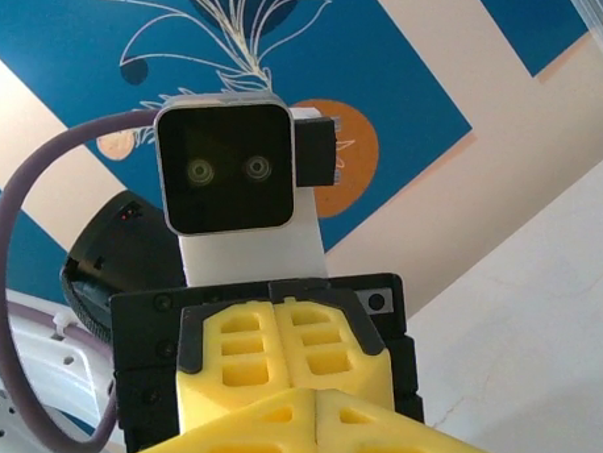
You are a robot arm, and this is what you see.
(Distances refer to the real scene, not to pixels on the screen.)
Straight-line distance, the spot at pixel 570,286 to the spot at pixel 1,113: 71 cm.
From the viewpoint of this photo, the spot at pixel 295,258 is 18 cm away.
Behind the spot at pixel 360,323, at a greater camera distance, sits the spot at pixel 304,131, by 3 cm.
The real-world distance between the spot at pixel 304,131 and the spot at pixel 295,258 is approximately 5 cm.
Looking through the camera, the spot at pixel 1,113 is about 66 cm away.
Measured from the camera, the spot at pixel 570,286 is 54 cm away.
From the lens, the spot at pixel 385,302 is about 19 cm away.
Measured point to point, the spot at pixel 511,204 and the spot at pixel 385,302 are 63 cm apart.
